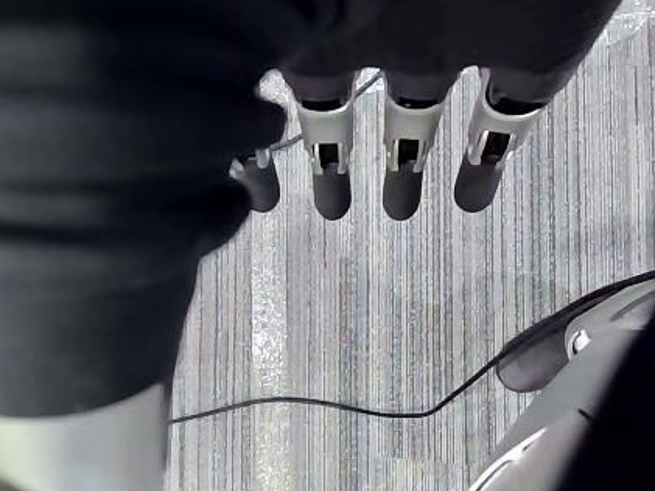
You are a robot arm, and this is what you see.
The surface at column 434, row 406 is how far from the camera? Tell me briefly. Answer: Depth: 55.7 cm.
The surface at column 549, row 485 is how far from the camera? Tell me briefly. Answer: Depth: 11.9 cm.
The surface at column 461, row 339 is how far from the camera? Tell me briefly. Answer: Depth: 56.1 cm.
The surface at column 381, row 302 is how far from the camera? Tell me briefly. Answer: Depth: 59.3 cm.
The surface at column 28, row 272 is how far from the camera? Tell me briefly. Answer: Depth: 5.2 cm.
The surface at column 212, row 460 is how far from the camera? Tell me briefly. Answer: Depth: 63.0 cm.
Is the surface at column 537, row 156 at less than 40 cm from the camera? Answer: Nope
